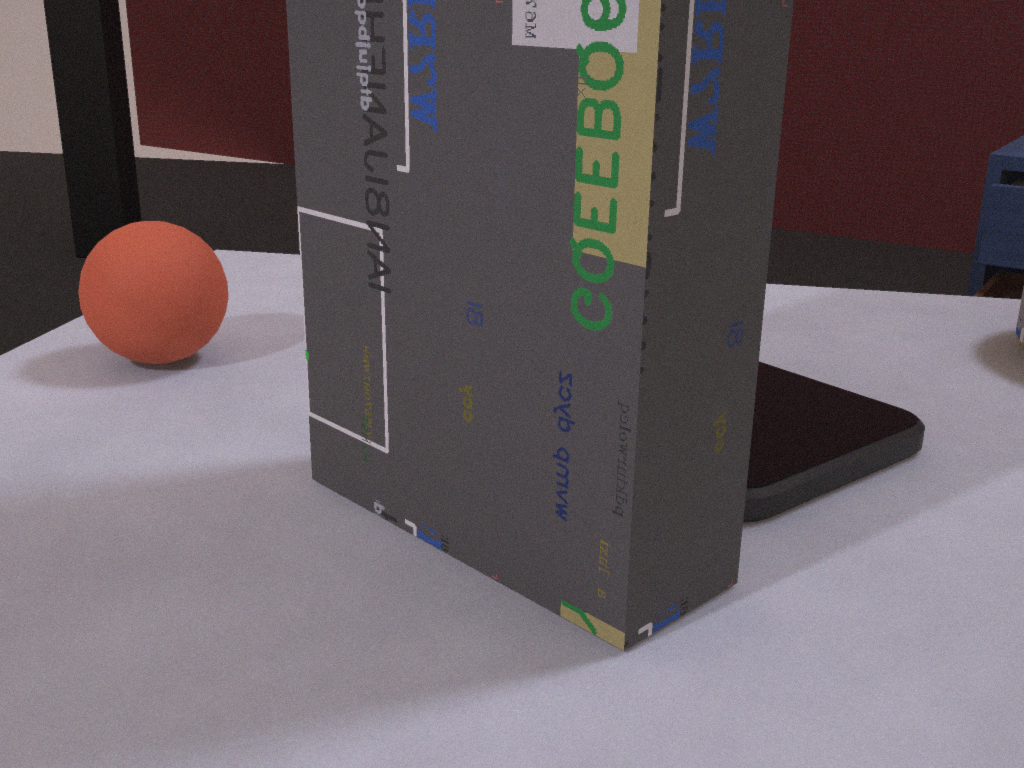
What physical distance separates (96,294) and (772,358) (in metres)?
0.20

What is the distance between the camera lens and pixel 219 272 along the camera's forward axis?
0.32m

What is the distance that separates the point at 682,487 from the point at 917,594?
58 millimetres

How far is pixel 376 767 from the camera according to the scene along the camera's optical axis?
0.528ft

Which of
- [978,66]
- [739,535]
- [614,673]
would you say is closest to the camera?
[614,673]

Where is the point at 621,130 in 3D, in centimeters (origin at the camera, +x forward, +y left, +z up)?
(16.3, -1.6, 3.8)

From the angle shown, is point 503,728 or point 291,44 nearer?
point 503,728

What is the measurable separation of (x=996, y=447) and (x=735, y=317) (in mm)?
129

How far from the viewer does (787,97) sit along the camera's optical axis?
3470 millimetres

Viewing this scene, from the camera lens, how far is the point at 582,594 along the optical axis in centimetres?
19.3

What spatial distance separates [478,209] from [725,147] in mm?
44

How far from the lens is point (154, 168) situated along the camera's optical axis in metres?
4.60

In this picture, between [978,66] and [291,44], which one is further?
[978,66]

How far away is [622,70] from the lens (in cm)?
16.0

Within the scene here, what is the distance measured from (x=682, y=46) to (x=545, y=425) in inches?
2.67

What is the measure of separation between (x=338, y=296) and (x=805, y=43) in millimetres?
3467

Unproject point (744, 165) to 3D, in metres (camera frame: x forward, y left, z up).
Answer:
(0.177, -0.038, 0.036)

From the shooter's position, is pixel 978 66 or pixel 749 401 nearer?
pixel 749 401

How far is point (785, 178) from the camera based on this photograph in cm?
354.8

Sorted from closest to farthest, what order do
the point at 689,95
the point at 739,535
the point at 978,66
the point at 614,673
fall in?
the point at 689,95
the point at 614,673
the point at 739,535
the point at 978,66

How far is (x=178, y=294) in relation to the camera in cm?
30.9

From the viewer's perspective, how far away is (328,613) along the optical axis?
200 millimetres

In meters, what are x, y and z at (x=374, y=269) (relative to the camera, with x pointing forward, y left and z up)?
(0.216, 0.027, 0.023)
